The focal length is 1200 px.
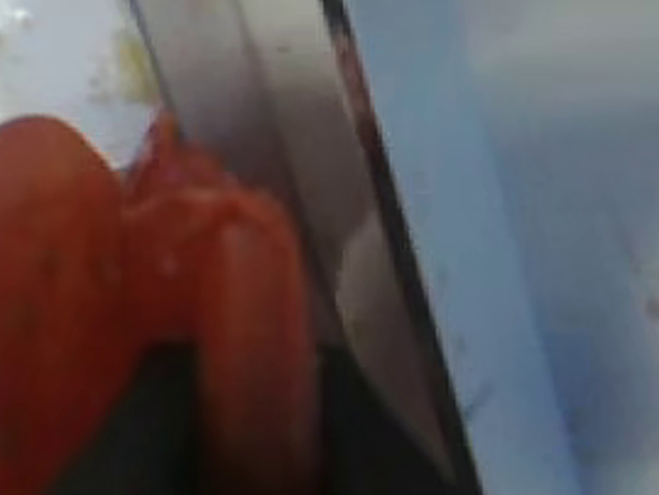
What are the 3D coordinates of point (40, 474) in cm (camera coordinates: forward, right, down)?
(11.9, -2.9, 2.2)

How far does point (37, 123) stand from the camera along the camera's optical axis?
0.136m

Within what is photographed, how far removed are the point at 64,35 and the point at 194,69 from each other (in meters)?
0.020

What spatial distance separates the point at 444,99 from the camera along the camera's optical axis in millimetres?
155

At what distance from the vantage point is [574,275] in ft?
0.532

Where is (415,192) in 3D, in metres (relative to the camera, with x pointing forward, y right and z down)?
(0.162, 0.011, -0.007)

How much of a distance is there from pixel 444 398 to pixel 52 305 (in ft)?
0.220

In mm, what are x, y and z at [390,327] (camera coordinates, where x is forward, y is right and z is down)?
(171, 9, 11)

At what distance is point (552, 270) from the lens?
162 millimetres

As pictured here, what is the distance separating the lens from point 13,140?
0.130m

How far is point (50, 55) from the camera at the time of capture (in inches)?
6.56

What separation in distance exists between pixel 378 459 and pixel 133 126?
0.287ft

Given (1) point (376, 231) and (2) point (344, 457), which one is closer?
(2) point (344, 457)

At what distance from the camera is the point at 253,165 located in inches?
6.50

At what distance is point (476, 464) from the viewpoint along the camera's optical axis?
17.6 cm

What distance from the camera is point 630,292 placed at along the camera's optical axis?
0.162 m

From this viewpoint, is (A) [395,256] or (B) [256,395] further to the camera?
(A) [395,256]

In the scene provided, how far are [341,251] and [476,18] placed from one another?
3.8 centimetres

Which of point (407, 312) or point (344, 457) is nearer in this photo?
point (344, 457)

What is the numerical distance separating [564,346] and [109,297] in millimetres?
65
